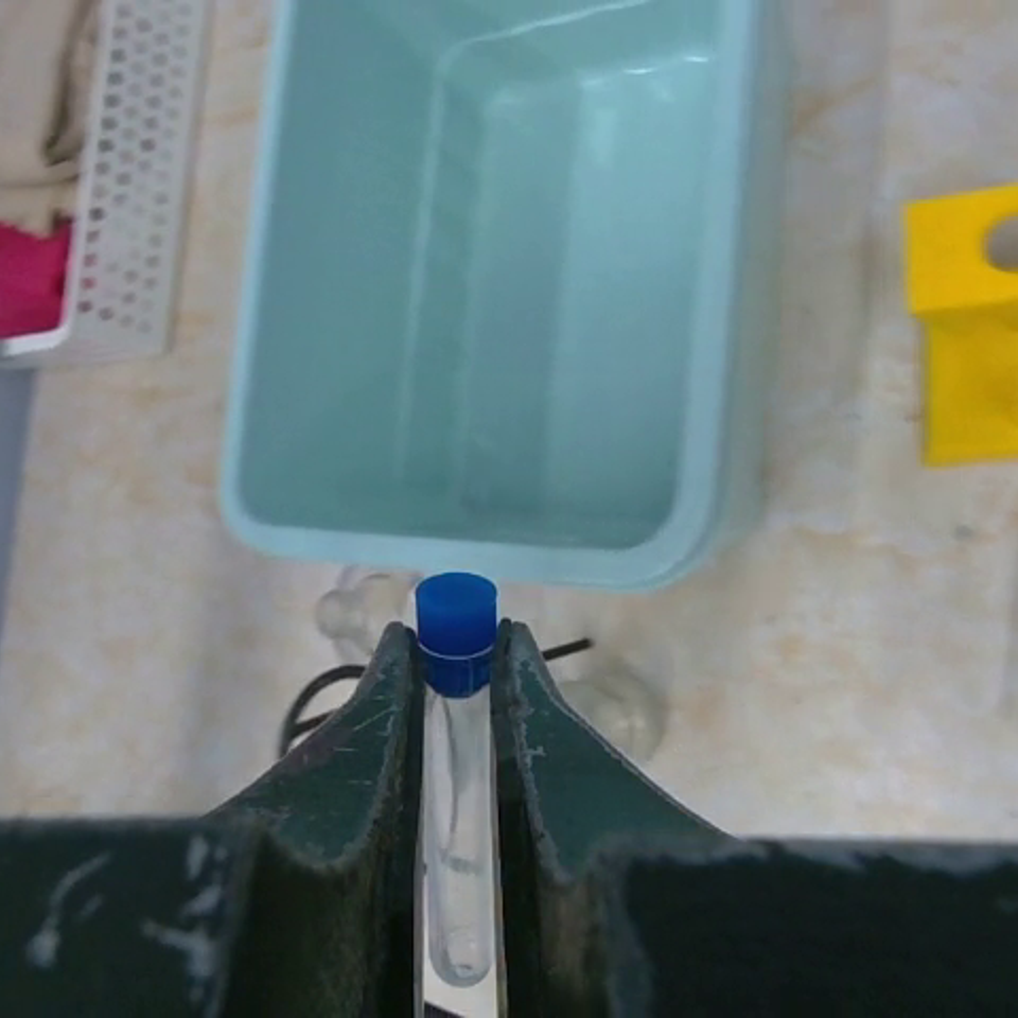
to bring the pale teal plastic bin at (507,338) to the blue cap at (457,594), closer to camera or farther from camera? Closer.
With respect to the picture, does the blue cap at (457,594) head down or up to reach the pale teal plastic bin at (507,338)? Up.
